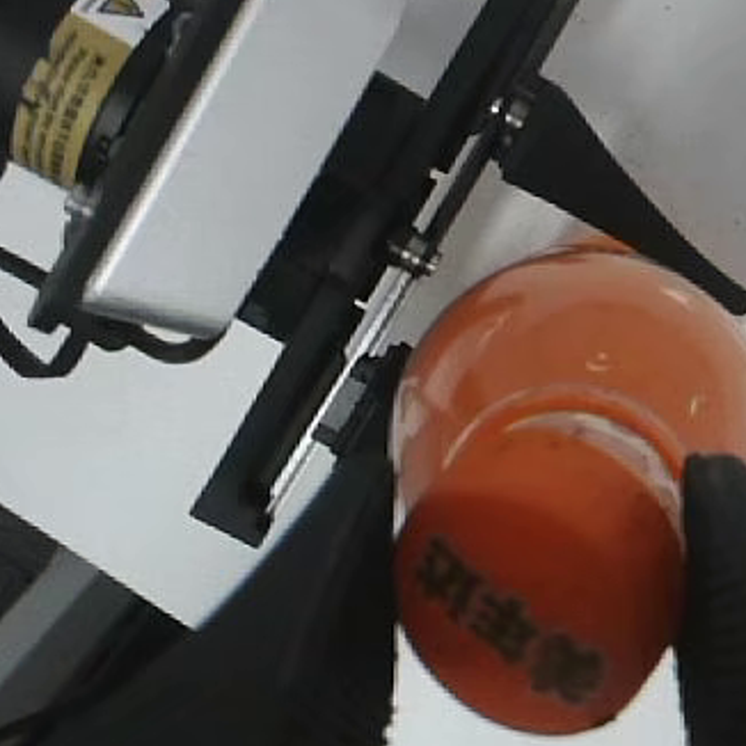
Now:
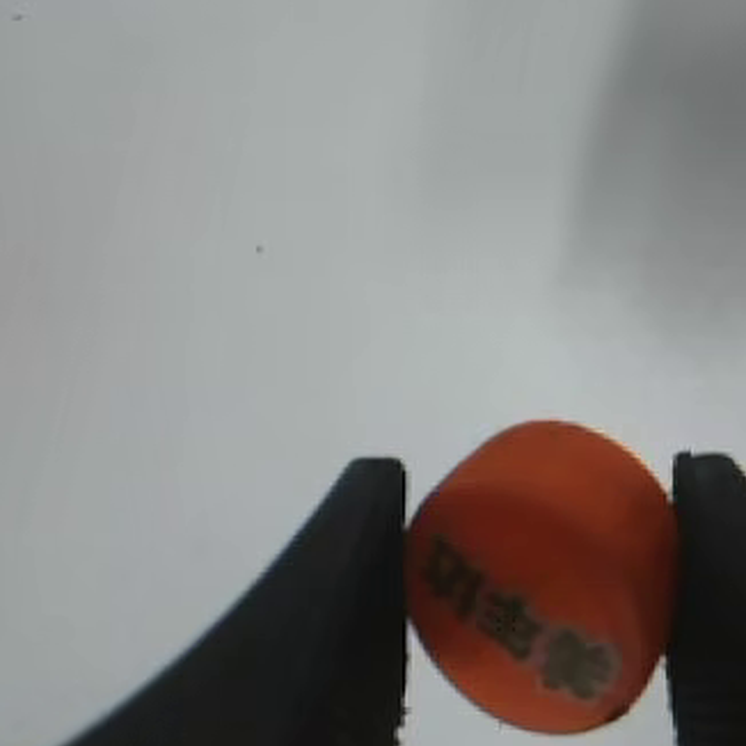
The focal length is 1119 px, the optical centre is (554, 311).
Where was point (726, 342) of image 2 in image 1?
out of view
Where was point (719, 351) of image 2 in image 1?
out of view
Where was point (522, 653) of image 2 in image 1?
moved
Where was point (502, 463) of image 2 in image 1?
moved
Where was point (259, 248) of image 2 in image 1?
out of view
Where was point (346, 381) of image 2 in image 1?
out of view
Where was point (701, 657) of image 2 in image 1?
on the gripper
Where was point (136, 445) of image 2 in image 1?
out of view
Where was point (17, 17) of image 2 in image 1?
out of view
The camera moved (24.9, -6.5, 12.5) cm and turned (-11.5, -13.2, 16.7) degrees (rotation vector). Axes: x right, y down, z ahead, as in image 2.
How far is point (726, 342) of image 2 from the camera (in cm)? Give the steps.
In image 1: out of view, so can't triangulate
Depth ~ 15.1 cm
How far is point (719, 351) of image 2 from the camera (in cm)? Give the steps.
In image 1: out of view, so can't triangulate
Depth ~ 15.2 cm
